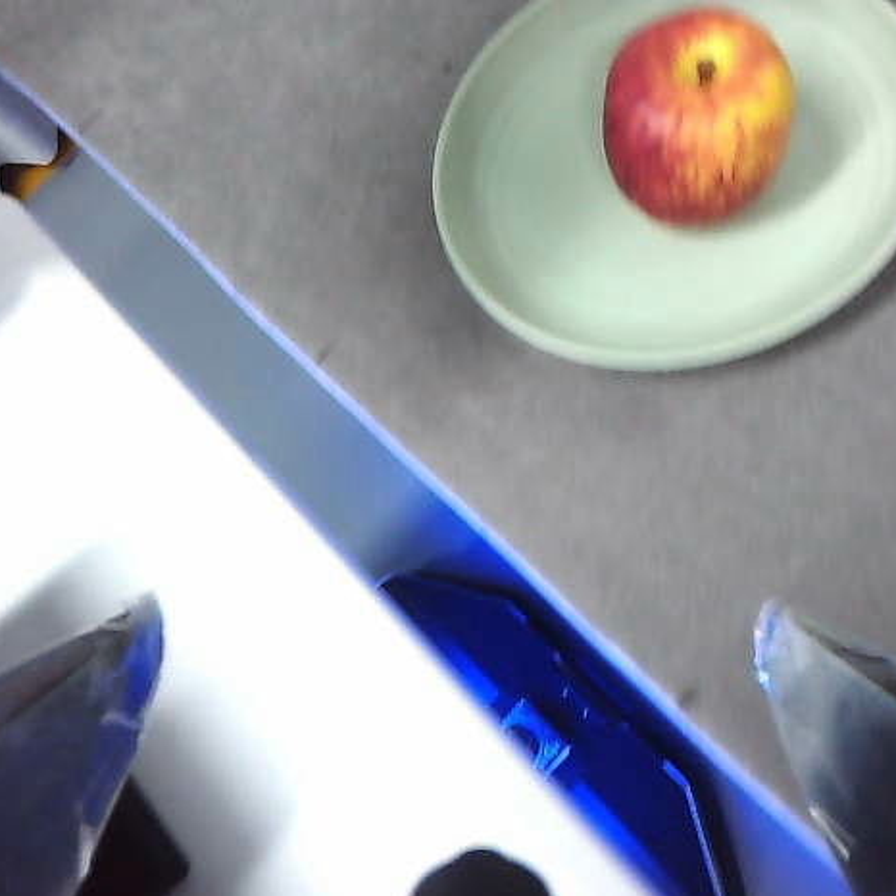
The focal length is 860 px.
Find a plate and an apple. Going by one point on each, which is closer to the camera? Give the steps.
Plate: pixel (568, 270), depth ≈ 37.5 cm
Apple: pixel (700, 114), depth ≈ 30.5 cm
Comparison: 30.5 < 37.5
Answer: apple
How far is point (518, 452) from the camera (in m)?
0.360
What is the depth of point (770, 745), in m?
0.302
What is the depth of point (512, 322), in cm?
36.4
